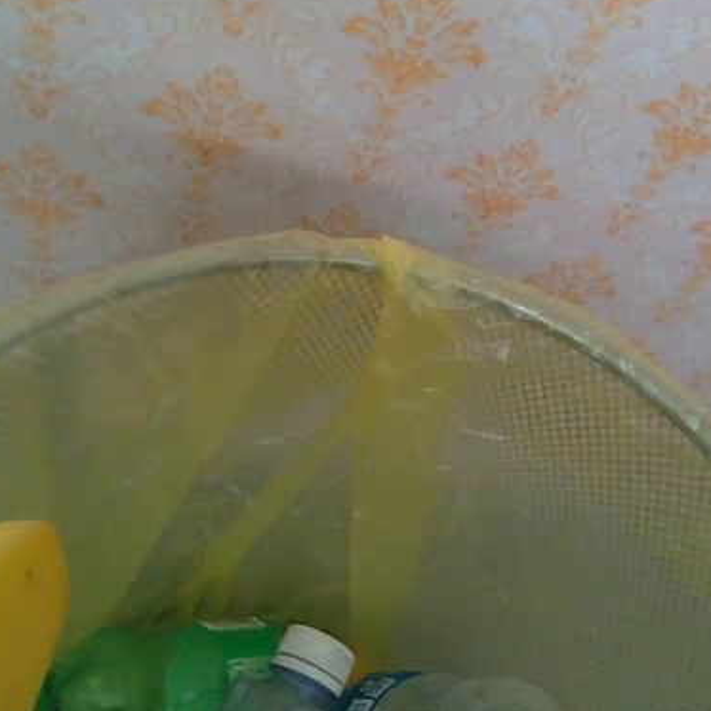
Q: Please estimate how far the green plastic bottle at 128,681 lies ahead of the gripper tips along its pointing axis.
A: Only counting the approach direction, the green plastic bottle at 128,681 is forward of the fingertip plane by 5.3 in.
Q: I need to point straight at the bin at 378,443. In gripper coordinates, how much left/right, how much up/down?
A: To center the bin at 378,443 on the tool axis, the gripper moves 0.4 in to the left and 3.7 in down.
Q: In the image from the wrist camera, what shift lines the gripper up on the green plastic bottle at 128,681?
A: To center the green plastic bottle at 128,681 on the tool axis, the gripper moves 4.5 in to the left and 8.4 in down.
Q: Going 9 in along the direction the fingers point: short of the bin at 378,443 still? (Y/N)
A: N
